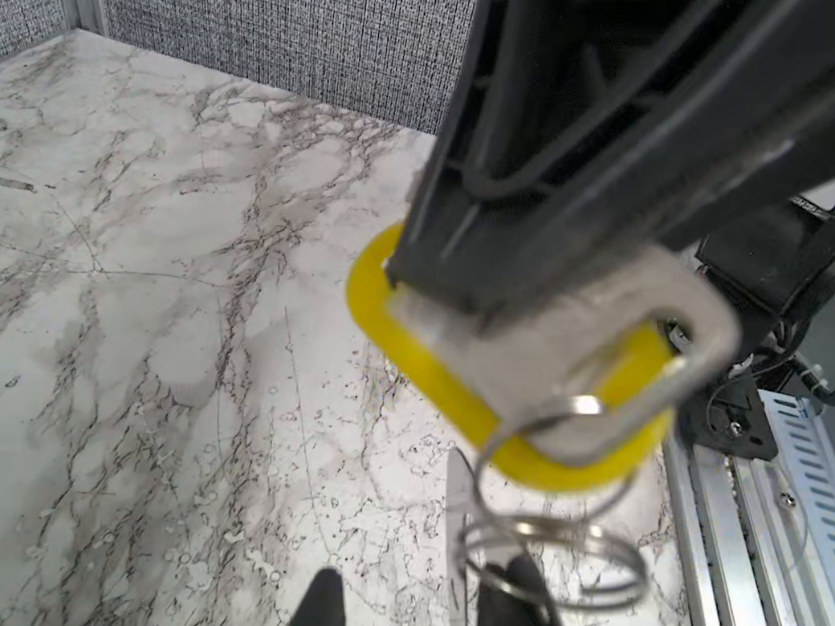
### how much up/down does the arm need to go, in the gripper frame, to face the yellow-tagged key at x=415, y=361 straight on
Up: 2 in

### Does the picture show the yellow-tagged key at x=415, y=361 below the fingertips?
No

